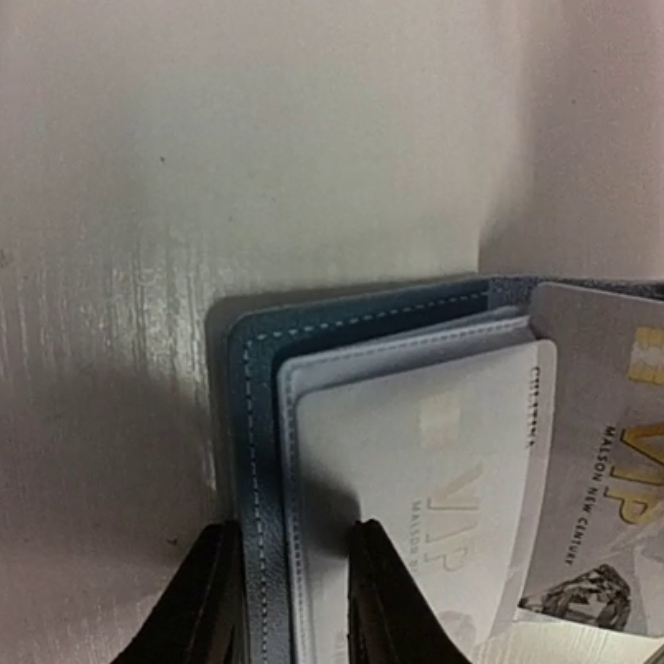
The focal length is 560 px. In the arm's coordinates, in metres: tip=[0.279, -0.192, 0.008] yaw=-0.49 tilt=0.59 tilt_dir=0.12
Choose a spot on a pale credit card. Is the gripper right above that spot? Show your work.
Pale credit card: at (661, 379)
Where the gripper would land: (291, 549)
Error right in the picture ~ 0.055 m
Error up in the picture ~ 0.033 m
Picture right, in the arm's axes = (cos(yaw), sin(yaw)) = (cos(-0.49), sin(-0.49)) = (0.882, -0.471)
Picture up, in the arm's axes = (-sin(yaw), cos(yaw)) = (0.471, 0.882)
Move = error right * picture right + error up * picture up = 0.055 * (0.882, -0.471) + 0.033 * (0.471, 0.882) = (0.064, 0.003) m
Goal = tip + move = (0.279, -0.192) + (0.064, 0.003) = (0.343, -0.189) m
Length of the move = sqrt(0.064**2 + 0.003**2) = 0.064 m
Lined up (within 0.02 m)? 0.064 >= 0.02, so no
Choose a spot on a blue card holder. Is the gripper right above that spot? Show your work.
Blue card holder: at (266, 338)
Where the gripper would land: (291, 549)
Error right in the picture ~ -0.004 m
Error up in the picture ~ 0.041 m
Picture right, in the arm's axes = (cos(yaw), sin(yaw)) = (cos(-0.49), sin(-0.49)) = (0.882, -0.471)
Picture up, in the arm's axes = (-sin(yaw), cos(yaw)) = (0.471, 0.882)
Move = error right * picture right + error up * picture up = -0.004 * (0.882, -0.471) + 0.041 * (0.471, 0.882) = (0.016, 0.038) m
Goal = tip + move = (0.279, -0.192) + (0.016, 0.038) = (0.295, -0.154) m
Length of the move = sqrt(0.016**2 + 0.038**2) = 0.041 m
Lined up (within 0.02 m)? 0.041 >= 0.02, so no
